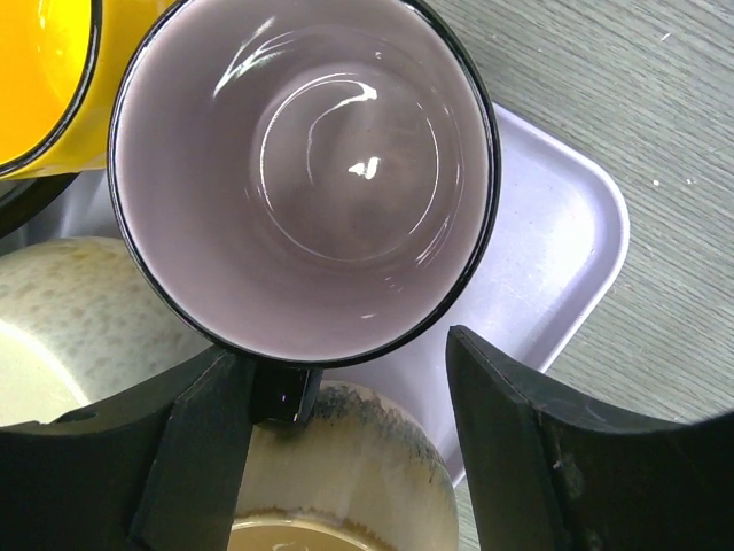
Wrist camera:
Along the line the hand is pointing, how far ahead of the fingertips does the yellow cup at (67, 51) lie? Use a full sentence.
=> For the fingertips to be even with the yellow cup at (67, 51), the arm must advance 8.9 centimeters.
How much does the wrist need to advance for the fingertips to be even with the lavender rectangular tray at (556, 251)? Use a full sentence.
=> Only counting the approach direction, the lavender rectangular tray at (556, 251) is forward of the fingertip plane by 4.2 centimeters.
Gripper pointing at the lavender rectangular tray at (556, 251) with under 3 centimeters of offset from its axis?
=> No.
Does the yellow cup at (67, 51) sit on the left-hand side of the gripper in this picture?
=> Yes.
